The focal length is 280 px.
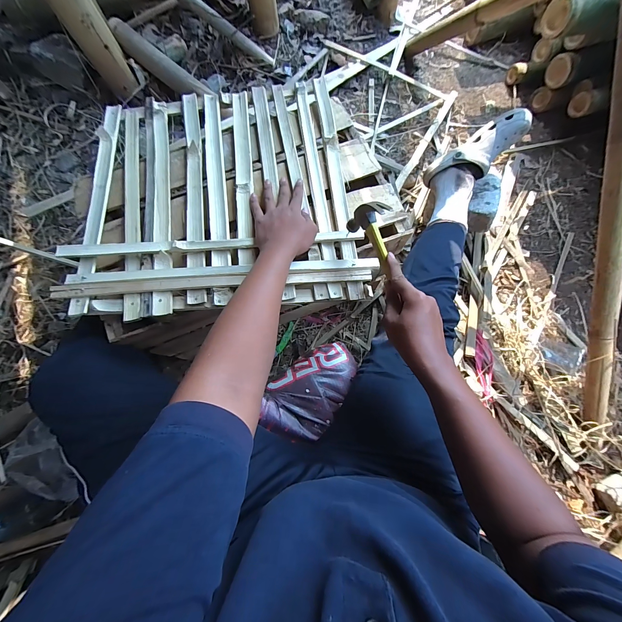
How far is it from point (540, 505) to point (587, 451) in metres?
0.664

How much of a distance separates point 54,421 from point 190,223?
1.233ft

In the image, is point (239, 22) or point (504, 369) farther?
point (239, 22)

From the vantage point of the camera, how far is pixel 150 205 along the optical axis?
0.526 metres

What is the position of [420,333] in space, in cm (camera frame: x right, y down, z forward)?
(14.5, 3.0, 36.7)

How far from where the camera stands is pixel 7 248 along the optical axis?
811 millimetres

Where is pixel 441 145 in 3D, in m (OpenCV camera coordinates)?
(0.464, -0.590, 0.988)

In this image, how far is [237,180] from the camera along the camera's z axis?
543mm

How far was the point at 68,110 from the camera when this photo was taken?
0.916 meters

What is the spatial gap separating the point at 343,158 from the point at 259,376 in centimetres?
48.1

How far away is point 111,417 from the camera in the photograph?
438 millimetres

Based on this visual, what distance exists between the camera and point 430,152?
0.983 metres

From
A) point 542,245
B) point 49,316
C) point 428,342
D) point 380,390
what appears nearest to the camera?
point 428,342

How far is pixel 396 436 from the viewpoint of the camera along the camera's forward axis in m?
0.451

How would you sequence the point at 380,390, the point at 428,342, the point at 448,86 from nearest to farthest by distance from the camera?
the point at 428,342 < the point at 380,390 < the point at 448,86

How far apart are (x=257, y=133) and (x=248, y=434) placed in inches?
23.11

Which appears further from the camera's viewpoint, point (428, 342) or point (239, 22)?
point (239, 22)

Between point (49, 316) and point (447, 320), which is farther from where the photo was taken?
point (49, 316)

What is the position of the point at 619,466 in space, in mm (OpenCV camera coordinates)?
(825, 416, 742)

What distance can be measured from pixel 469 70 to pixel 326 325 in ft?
3.796

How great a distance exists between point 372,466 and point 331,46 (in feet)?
4.431

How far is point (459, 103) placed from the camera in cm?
104.5

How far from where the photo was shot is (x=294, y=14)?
103.2 centimetres
